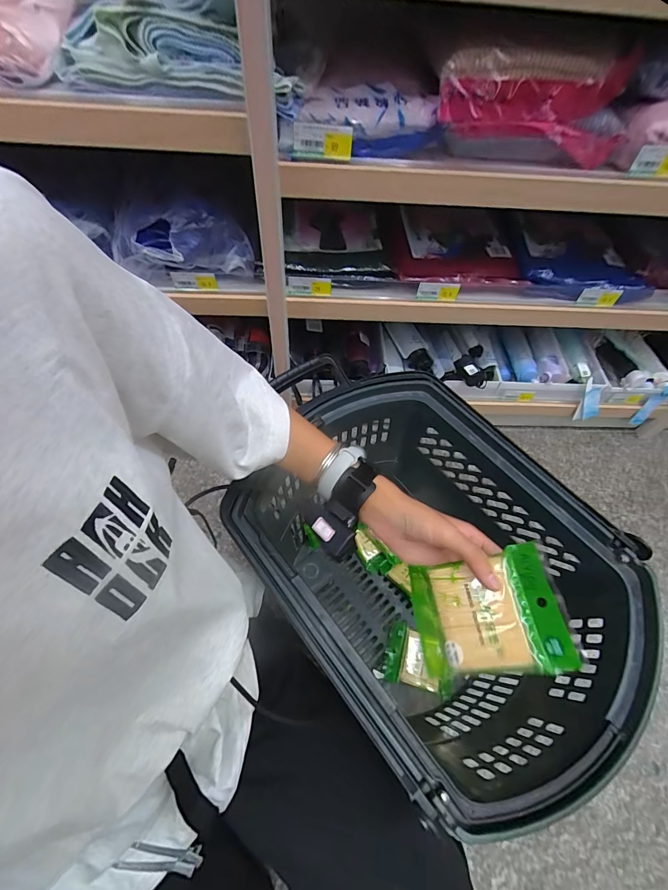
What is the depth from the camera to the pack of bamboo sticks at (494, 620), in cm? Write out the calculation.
Edges: (419, 634), (562, 604)
Physical size across the view ≈ 12.5 cm
Size in pixels = √((562 − 419)² + (634 − 604)²) = 146 px
Focal length ≈ 370 px
Distance = focal length × physical size / size in pixels = 370 × 12.5 / 146 = 31.7 cm
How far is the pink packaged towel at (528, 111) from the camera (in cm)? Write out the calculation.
Edges: (439, 72), (628, 81)
Physical size across the view ≈ 24.6 cm
Size in pixels = √((628 − 439)² + (81 − 72)²) = 189 px
Distance = focal length × physical size / size in pixels = 370 × 24.6 / 189 = 48.2 cm
